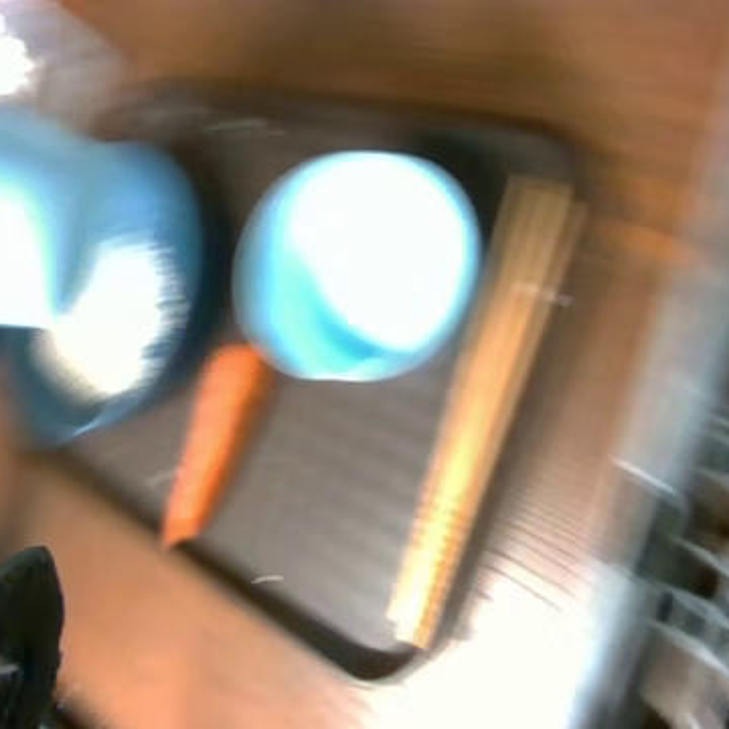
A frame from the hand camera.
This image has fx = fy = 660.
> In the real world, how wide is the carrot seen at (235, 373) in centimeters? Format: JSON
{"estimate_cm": 3}
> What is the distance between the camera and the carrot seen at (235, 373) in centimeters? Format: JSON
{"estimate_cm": 39}
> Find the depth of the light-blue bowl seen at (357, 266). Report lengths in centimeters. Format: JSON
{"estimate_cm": 36}
